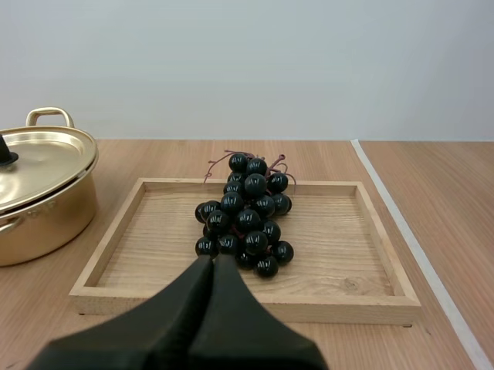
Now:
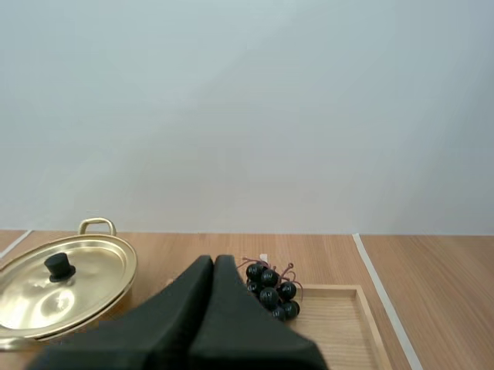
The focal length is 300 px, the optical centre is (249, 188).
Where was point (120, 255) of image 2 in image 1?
[76, 145]
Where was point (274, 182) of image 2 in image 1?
[263, 73]
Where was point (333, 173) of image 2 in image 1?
[334, 62]
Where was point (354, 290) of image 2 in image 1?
[354, 187]
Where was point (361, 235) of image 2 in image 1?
[360, 141]
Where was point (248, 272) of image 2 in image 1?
[232, 163]
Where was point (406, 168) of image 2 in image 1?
[419, 55]
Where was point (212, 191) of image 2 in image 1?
[191, 85]
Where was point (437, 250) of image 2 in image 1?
[444, 155]
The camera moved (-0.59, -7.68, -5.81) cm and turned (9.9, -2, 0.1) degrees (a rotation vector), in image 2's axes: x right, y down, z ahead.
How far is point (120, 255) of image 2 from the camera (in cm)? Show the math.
In image 1: (76, 145)
Lens distortion: small
Corrected for the turn = (76, 145) rotated by (-9.9, 2, -0.1) degrees = (91, 198)
Parallax in y = 198 − 255 = -57 px
Pixels from centre = 198 − 188 = 10 px
Depth = (focal length × move down − pixels from centre × move ahead) ÷ parallax = (300 × (-7.68) − 10 × (-5.81)) ÷ (-57) = (-2304 − (-58.1)) ÷ (-57) = -2245.9 ÷ (-57) = 39.4 cm
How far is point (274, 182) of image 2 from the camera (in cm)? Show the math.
In image 1: (263, 73)
Lens distortion: small
Corrected for the turn = (263, 73) rotated by (-9.9, 2, -0.1) degrees = (272, 129)
Parallax in y = 129 − 182 = -53 px
Pixels from centre = 129 − 188 = -59 px
Depth = (focal length × move down − pixels from centre × move ahead) ÷ parallax = (300 × (-7.68) − (-59) × (-5.81)) ÷ (-53) = (-2304 − 342.79) ÷ (-53) = -2646.79 ÷ (-53) = 49.9 cm
